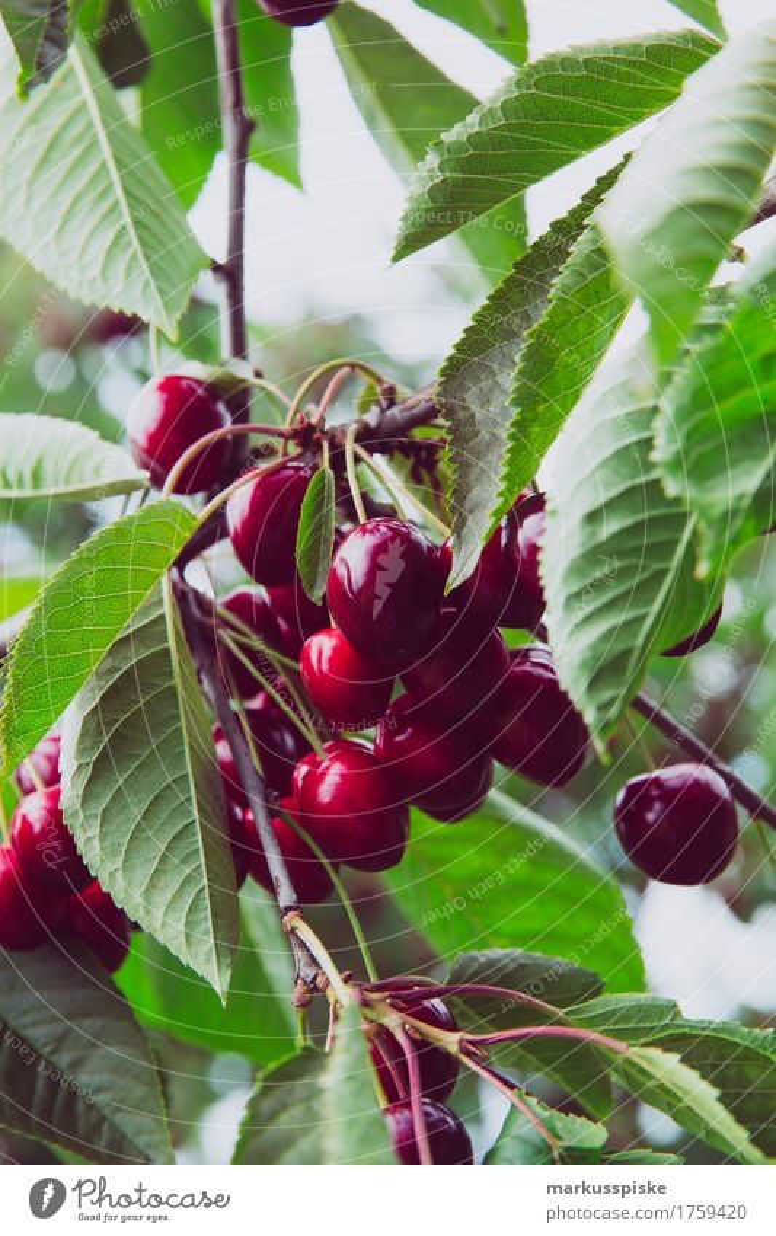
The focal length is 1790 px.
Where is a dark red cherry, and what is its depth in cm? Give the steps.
Pixel: (386, 590)
Opposite edges: (383, 520), (389, 664)
Apparent span = √((389 - 383)² + (664 - 520)²) = 144 px
Actual span ≈ 2.4 cm
Depth = focal length × actual span / apparent span = 1790 × 2.4 / 144 = 29.8 cm
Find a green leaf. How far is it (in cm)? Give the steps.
Pixel: (542, 369)
Opposite edges: (452, 581), (620, 165)
Apparent span = √((620 - 452)² + (581 - 165)²) = 449 px
Actual span ≈ 7.1 cm
Depth = focal length × actual span / apparent span = 1790 × 7.1 / 449 = 28.3 cm
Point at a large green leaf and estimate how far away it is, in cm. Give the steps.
Pixel: (155, 792)
Opposite edges: (134, 615), (219, 993)
Apparent span = √((219 - 134)² + (993 - 615)²) = 387 px
Actual span ≈ 6.7 cm
Depth = focal length × actual span / apparent span = 1790 × 6.7 / 387 = 31.0 cm
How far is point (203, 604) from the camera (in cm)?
35.6
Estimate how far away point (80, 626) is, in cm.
30.4
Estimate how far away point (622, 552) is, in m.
0.25
